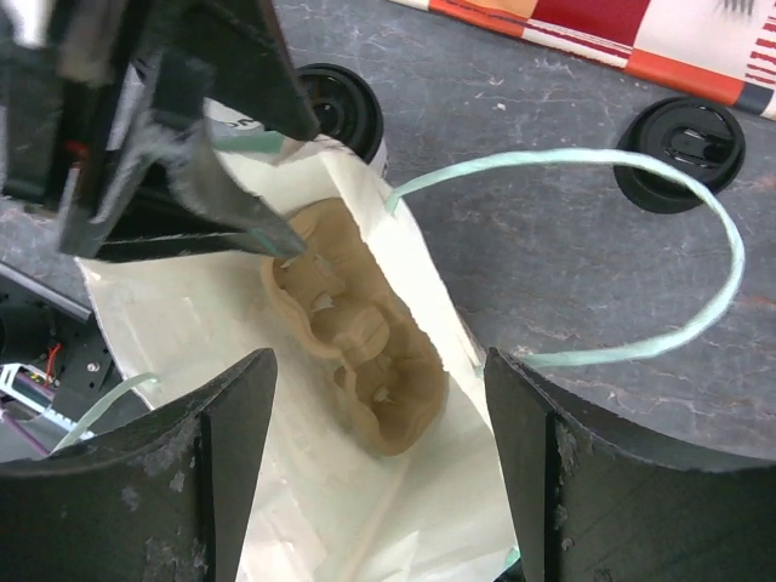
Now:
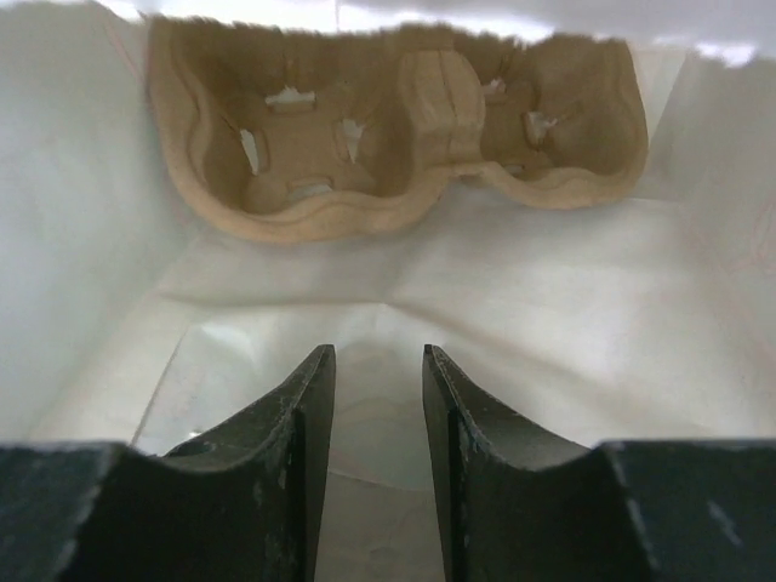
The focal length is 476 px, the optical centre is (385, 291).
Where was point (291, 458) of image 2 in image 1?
on the gripper
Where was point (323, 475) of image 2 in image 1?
on the gripper
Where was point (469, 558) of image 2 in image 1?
on the gripper
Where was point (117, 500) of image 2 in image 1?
on the gripper
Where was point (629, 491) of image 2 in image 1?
on the gripper
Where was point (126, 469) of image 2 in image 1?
on the gripper
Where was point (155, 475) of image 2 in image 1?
on the gripper
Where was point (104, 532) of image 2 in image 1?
on the gripper
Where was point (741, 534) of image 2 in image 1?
on the gripper
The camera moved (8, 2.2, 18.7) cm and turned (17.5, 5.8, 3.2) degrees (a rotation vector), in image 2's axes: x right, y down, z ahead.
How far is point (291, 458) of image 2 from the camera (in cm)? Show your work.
In image 1: it moves with the camera, so can't triangulate
Depth by eye ≈ 8.2 cm
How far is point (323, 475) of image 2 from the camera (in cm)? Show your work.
In image 1: it moves with the camera, so can't triangulate
Depth by eye ≈ 12.3 cm
